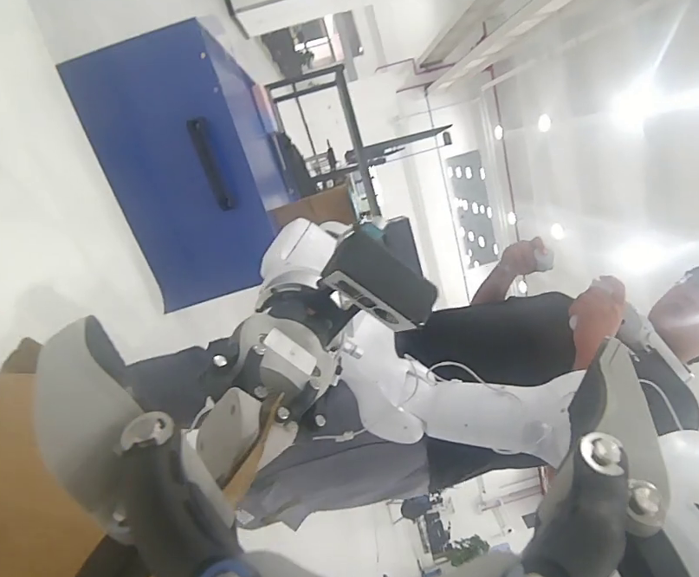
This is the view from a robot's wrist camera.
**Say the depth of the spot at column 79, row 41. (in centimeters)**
Roughly 209.3 centimeters from the viewpoint.

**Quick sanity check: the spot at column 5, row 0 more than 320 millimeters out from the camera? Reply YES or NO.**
YES

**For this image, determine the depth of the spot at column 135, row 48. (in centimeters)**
Looks like 63.3 centimeters.

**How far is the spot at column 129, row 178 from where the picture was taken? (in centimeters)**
That's 63.9 centimeters.

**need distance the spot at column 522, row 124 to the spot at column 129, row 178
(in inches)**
Looks like 315.5 inches.

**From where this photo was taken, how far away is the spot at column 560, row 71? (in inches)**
253.0 inches or so.

